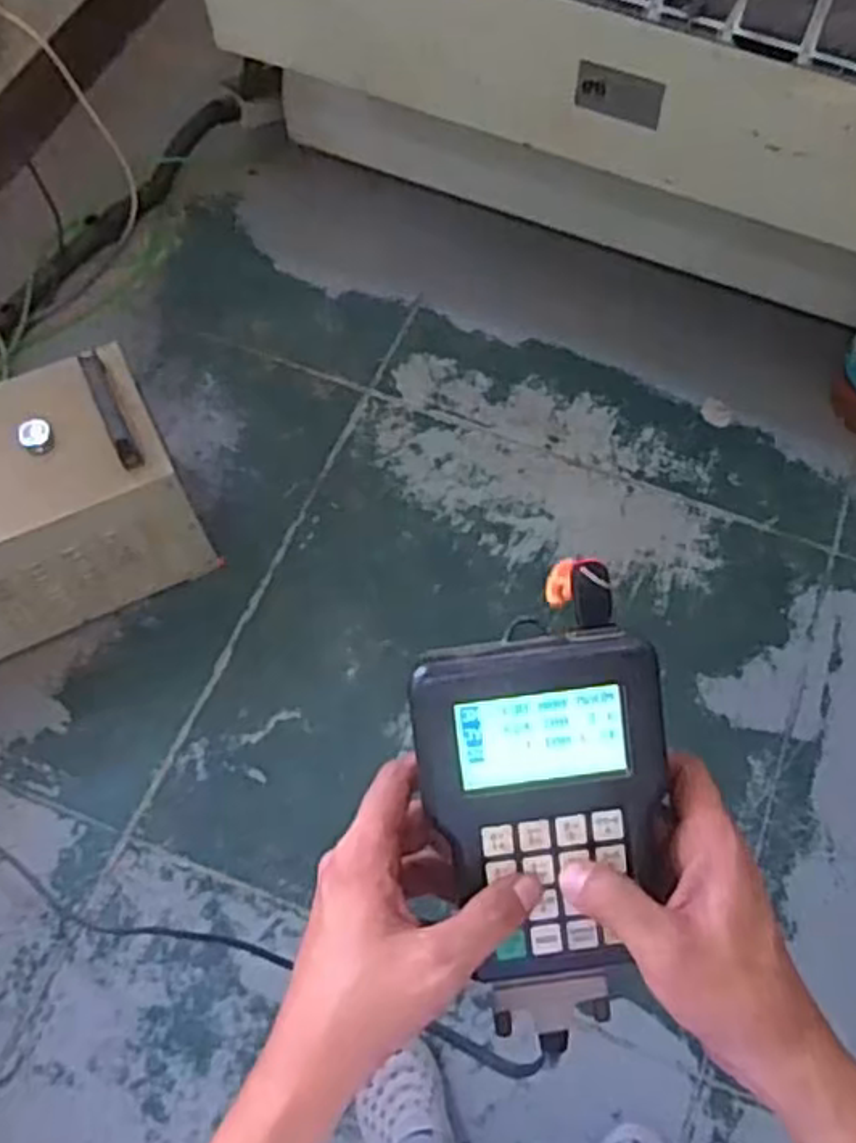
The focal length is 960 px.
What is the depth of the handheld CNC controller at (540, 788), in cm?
42.7
